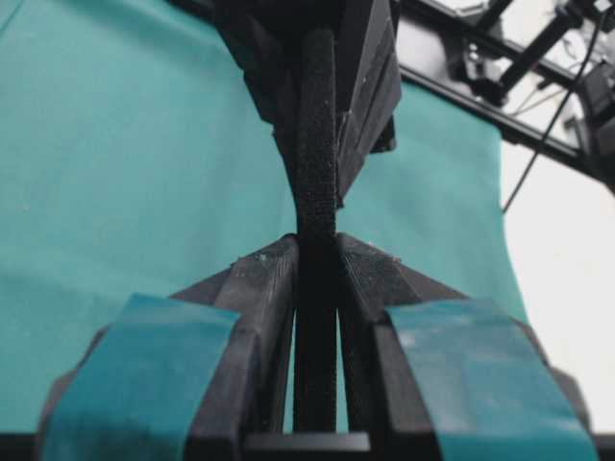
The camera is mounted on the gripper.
lens-to-spot at (307, 115) distance ... 16.2 cm.
the spot at (585, 84) depth value ... 79.2 cm.
depth to the spot at (36, 171) ... 37.9 cm.
farther one between the spot at (480, 157) and the spot at (378, 208) ... The spot at (480, 157).
real distance the spot at (539, 194) to the spot at (480, 157) ... 7.4 cm.
